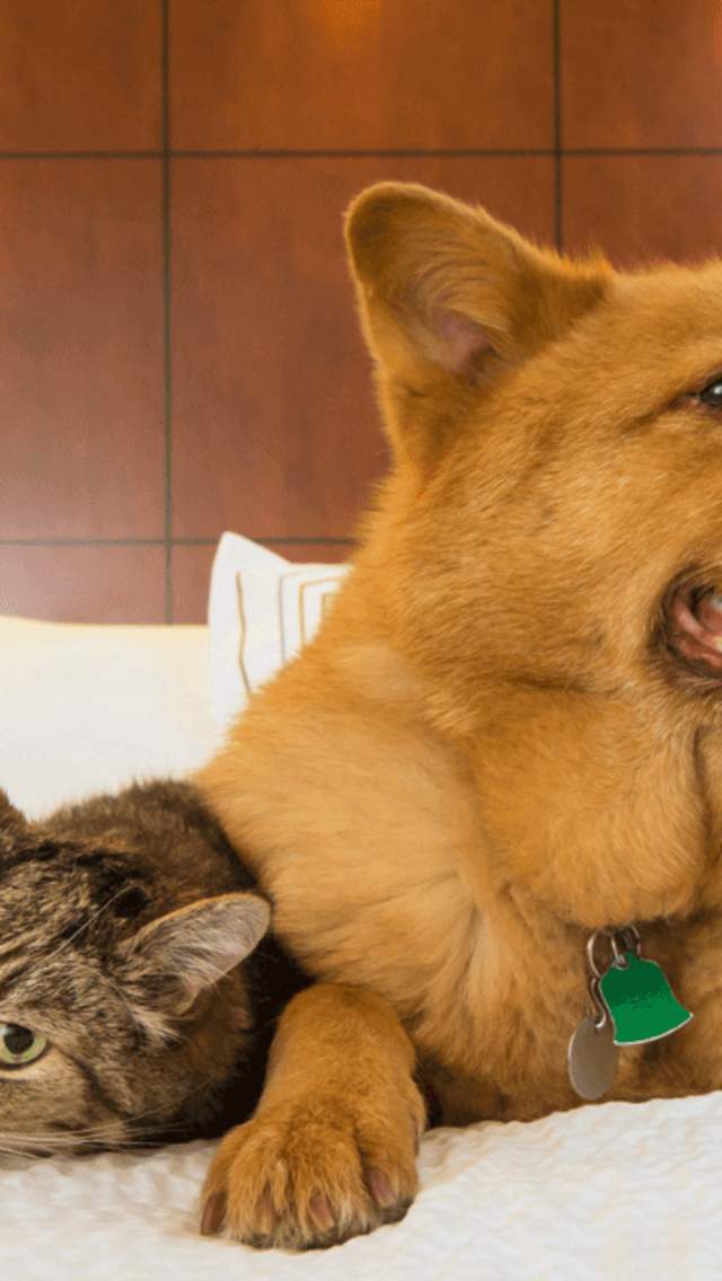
<question>Longest side of the silver round pet tag seen at (592, 1058) — how long? Report lengths in m. Number only.</question>
<answer>0.032</answer>
<question>I'd like the distance from the camera to the silver round pet tag seen at (592, 1058). Report lengths in m. Number only.</question>
<answer>0.759</answer>
<question>How long is the green bell-shaped pet tag seen at (640, 1000), measured along its longest visible side? Report lengths in m. Number only.</question>
<answer>0.037</answer>
